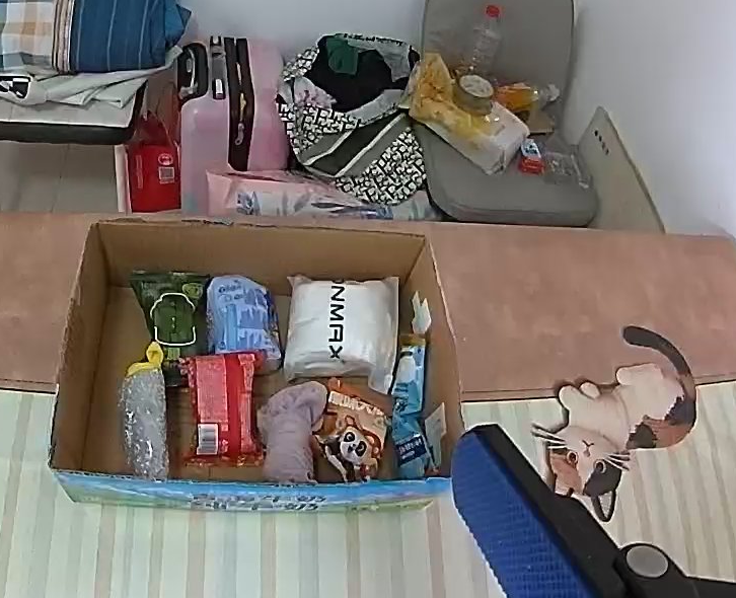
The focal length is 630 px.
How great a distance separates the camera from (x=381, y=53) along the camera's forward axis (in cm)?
139.0

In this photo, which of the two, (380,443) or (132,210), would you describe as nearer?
(380,443)

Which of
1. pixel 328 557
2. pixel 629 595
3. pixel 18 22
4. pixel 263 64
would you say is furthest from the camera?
pixel 263 64

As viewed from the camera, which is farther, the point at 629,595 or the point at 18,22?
the point at 18,22

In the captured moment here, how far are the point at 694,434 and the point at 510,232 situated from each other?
0.363 metres

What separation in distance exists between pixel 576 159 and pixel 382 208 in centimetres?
48.4

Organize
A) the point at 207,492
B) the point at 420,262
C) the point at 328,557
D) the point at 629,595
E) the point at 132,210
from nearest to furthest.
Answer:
the point at 629,595 < the point at 207,492 < the point at 328,557 < the point at 420,262 < the point at 132,210

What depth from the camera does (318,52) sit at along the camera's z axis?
4.363 feet

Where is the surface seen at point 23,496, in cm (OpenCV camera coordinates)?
(-30.4, 19.0, 48.9)

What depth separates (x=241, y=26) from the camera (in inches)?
51.14

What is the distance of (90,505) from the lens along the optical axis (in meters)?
0.503

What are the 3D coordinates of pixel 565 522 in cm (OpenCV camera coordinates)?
(3.4, 3.6, 9.3)

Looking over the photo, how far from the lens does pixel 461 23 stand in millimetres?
1283

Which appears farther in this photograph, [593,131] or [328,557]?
[593,131]

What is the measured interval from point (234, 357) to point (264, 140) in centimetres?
75.6

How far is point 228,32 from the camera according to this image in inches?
51.51

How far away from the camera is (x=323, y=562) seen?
0.534 metres

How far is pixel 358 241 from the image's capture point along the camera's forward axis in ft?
2.025

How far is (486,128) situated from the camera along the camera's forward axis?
125.7 cm

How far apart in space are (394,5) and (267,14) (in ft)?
0.961

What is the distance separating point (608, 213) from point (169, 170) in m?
1.040

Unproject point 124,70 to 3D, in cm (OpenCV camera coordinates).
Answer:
(-48.8, -47.4, 114.9)

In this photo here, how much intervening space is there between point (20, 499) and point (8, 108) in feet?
3.117
